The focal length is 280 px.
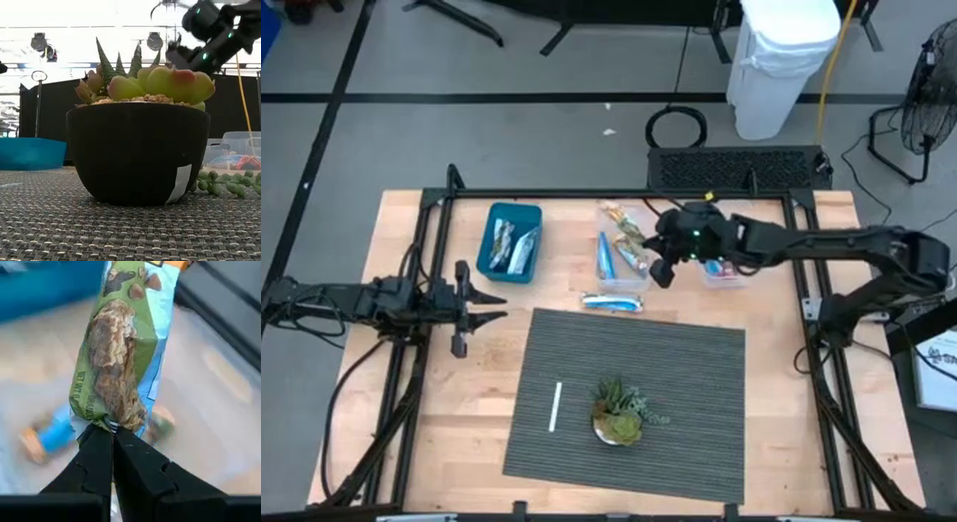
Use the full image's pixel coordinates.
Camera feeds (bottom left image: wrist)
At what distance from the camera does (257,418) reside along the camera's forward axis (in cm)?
29.7

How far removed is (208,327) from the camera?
363mm

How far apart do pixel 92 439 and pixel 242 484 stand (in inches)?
8.29

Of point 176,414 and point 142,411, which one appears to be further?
point 176,414

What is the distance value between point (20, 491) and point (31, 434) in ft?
0.165

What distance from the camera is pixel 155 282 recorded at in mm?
110

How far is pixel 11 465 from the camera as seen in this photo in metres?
0.244

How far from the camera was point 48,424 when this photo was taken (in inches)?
9.94

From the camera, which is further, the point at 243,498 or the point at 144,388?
the point at 144,388

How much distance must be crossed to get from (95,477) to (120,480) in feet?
0.080

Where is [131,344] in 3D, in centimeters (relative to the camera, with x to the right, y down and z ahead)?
(0.0, -1.6, 9.9)

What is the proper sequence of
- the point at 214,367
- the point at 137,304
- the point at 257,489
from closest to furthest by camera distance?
the point at 137,304 → the point at 257,489 → the point at 214,367

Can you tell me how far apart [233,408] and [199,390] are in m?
0.036

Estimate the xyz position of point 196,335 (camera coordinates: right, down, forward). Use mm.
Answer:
(77, -67, 353)

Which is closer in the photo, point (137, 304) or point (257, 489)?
point (137, 304)

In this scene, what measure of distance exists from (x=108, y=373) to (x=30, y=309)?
0.293 meters

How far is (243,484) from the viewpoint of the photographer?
0.850ft

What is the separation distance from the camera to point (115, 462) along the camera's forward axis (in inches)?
3.54

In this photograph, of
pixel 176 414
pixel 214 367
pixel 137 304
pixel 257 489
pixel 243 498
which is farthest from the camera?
pixel 214 367

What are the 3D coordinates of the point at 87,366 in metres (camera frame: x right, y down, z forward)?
(-0.015, -0.009, 0.099)

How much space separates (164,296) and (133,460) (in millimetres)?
65

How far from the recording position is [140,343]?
0.329ft

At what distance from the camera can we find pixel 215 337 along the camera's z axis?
354 millimetres
